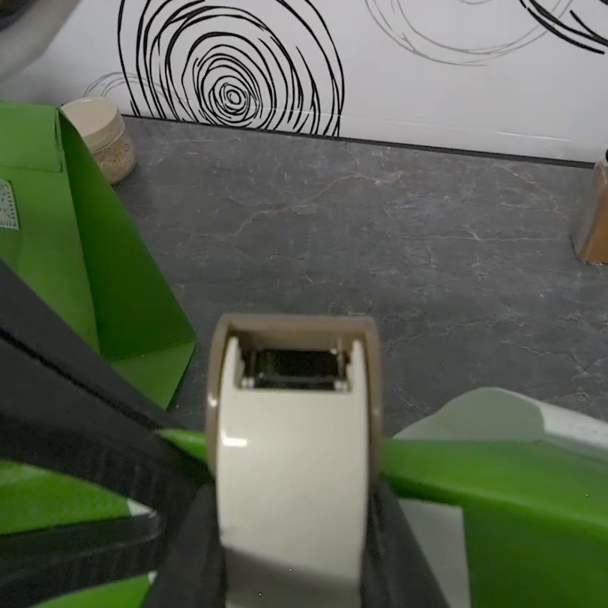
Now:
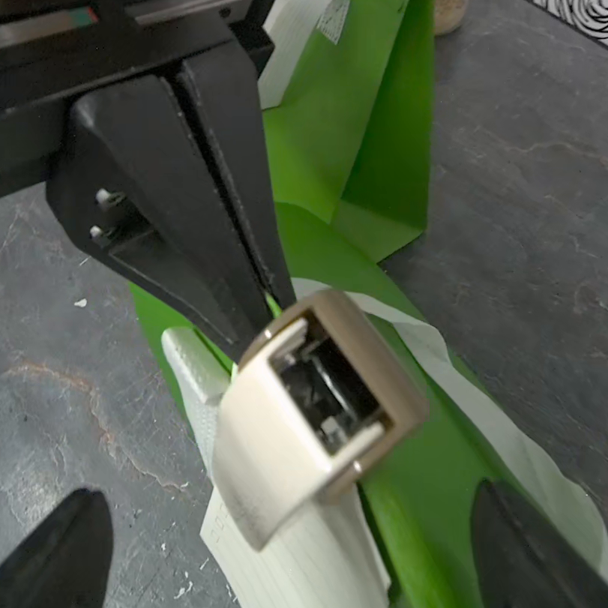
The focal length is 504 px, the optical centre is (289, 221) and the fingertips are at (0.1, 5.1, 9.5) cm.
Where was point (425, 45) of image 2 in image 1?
[104, 192]
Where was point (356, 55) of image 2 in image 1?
[43, 227]
